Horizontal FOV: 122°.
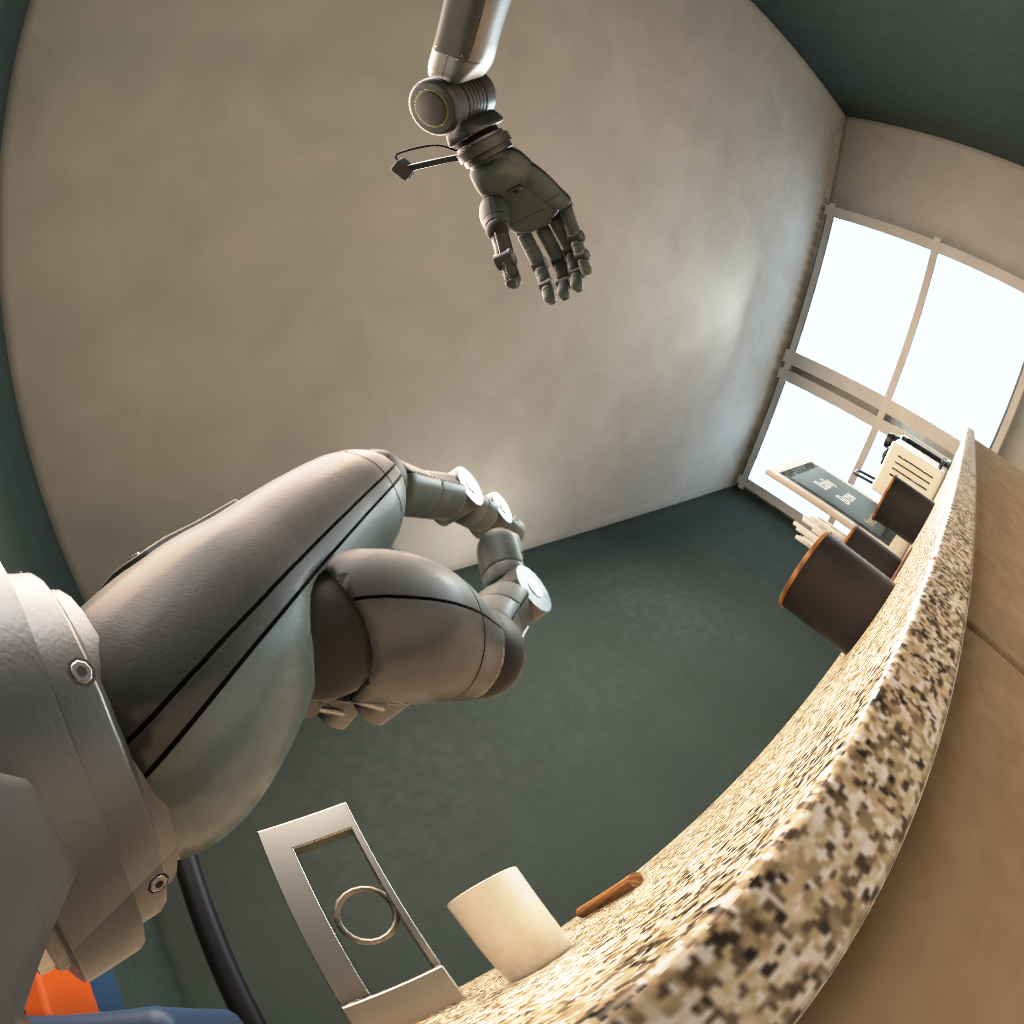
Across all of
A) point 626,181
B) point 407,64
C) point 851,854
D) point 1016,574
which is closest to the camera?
point 851,854

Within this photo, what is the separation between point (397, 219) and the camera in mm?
1510

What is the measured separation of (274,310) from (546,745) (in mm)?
2010

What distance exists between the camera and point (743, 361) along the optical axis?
3391 millimetres

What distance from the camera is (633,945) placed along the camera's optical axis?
121mm

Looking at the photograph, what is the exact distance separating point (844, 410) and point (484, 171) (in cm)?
408.9

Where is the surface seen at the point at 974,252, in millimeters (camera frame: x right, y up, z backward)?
(3590, 2014, -2071)

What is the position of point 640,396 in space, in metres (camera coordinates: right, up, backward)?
(0.803, 0.722, -2.871)

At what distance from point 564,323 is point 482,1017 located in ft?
7.907

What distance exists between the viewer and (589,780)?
1.747 metres

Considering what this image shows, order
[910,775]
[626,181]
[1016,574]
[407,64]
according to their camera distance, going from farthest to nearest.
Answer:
1. [626,181]
2. [407,64]
3. [1016,574]
4. [910,775]

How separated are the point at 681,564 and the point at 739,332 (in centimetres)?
179.0

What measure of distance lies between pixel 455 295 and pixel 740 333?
2.410 meters

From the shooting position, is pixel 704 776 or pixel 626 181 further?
pixel 626 181

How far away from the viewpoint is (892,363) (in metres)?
2.894

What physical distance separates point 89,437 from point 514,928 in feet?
6.182

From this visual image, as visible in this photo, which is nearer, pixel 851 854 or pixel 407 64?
pixel 851 854

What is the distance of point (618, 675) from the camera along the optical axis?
7.427ft

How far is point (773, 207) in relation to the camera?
2.614m

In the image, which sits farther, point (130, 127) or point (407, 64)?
point (407, 64)

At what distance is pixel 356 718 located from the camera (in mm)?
1815

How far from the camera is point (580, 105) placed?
5.130ft

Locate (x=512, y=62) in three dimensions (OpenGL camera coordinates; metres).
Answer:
(0.002, 1.778, -1.309)
